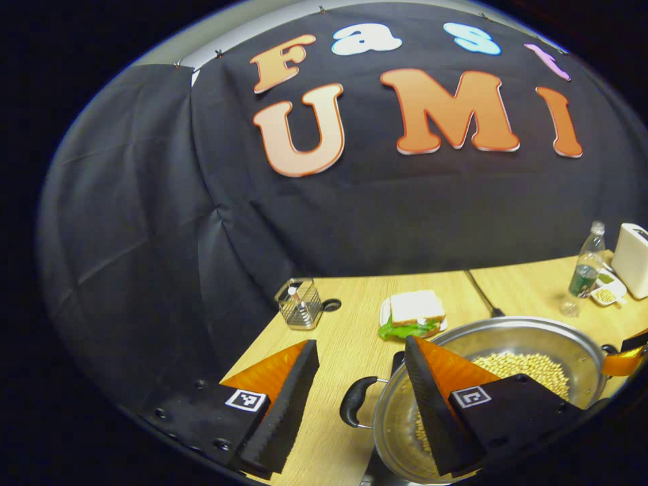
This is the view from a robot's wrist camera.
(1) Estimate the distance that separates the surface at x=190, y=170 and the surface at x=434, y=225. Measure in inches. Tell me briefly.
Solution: About 35 inches apart.
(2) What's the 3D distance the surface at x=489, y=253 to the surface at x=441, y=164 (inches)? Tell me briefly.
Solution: 14 inches or so.
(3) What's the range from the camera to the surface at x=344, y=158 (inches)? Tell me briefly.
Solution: It's about 21 inches away.
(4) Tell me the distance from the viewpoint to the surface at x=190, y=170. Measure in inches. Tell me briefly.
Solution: I'd say 26 inches.
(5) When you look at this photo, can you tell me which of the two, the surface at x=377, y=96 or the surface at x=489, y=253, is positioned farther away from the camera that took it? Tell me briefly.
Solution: My answer is the surface at x=489, y=253.
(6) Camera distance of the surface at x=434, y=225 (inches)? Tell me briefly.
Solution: Its depth is about 22 inches.
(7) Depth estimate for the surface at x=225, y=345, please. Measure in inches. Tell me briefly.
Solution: Roughly 26 inches.
